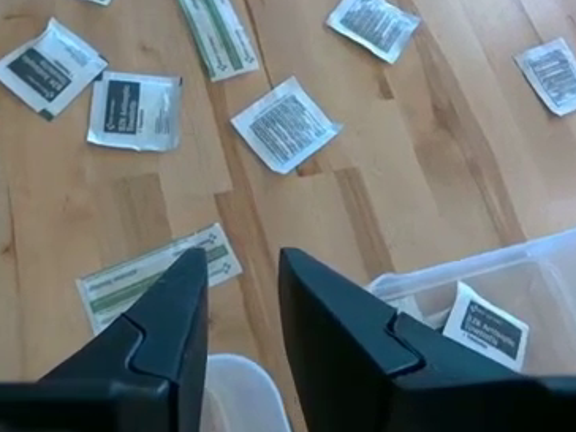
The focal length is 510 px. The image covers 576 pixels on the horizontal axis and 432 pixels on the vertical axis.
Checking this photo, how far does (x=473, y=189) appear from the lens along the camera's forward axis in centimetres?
37.1

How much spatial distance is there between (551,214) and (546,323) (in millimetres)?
76

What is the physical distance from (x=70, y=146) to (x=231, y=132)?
10.1 centimetres

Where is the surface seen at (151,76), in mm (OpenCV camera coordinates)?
(-89, -91, 322)

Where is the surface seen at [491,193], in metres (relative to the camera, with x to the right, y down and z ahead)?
(0.135, -0.016, 0.375)

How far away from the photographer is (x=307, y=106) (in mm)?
349

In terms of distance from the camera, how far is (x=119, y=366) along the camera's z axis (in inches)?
2.34

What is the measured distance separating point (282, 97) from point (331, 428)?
0.938ft

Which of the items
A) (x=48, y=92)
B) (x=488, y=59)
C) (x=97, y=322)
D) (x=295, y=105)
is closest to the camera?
(x=97, y=322)

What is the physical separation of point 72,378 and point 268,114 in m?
0.296

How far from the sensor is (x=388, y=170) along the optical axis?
356 mm

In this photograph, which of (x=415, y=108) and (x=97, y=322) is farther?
(x=415, y=108)

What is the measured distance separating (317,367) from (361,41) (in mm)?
330

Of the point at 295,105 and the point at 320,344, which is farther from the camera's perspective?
the point at 295,105

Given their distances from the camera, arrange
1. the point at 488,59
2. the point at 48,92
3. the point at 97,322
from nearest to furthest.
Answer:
the point at 97,322 → the point at 48,92 → the point at 488,59

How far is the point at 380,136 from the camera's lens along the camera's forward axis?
36.1cm

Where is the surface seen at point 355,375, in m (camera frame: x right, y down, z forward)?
(0.009, 0.021, 0.073)

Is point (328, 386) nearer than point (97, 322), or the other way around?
point (328, 386)

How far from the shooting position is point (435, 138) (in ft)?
1.227

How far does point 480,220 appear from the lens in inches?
14.39

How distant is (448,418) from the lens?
2.10 inches

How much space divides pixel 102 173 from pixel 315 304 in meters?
0.243

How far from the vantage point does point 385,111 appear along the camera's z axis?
1.208 feet
